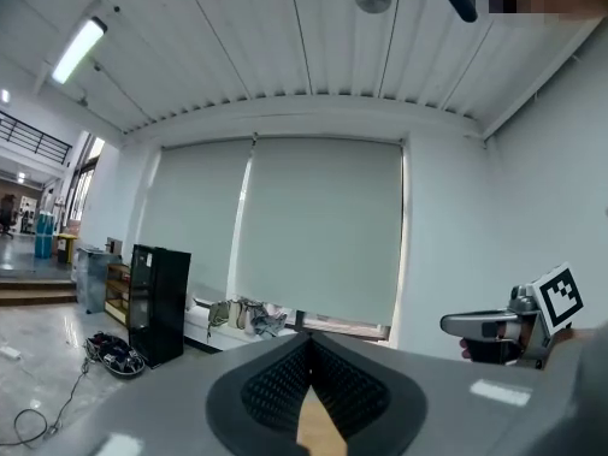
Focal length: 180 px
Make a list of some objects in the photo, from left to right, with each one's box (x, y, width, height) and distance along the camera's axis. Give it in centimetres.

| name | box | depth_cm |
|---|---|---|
| black cabinet | [128, 245, 62, 123] | 125.8 |
| white roller blind | [138, 140, 114, 160] | 214.6 |
| white roller blind | [236, 138, 166, 187] | 182.8 |

